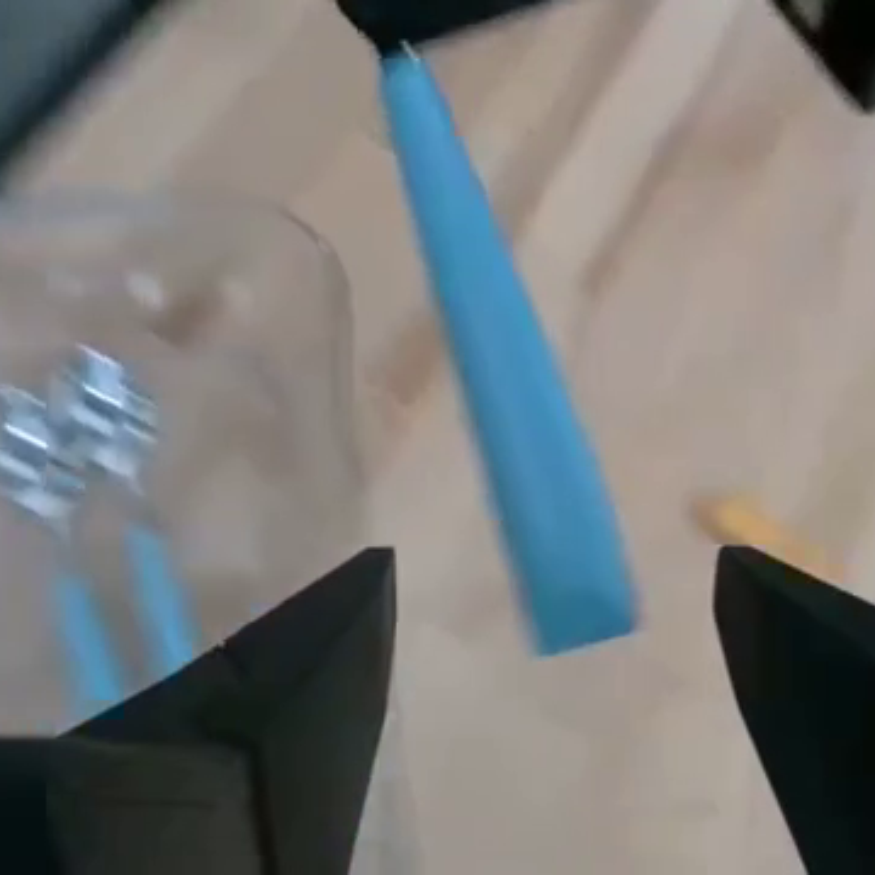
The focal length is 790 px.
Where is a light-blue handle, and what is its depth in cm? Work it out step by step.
Pixel: (540, 465)
Edges: (454, 359), (543, 334)
Span in the image = √((543 − 454)² + (359 − 334)²) = 92 px
Real span ≈ 1.2 cm
Distance from the camera = focal length × real span ÷ span in the image = 790 × 1.2 ÷ 92 = 10.3 cm
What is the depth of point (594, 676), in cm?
34.5
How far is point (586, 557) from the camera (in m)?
0.099
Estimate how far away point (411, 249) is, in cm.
36.0
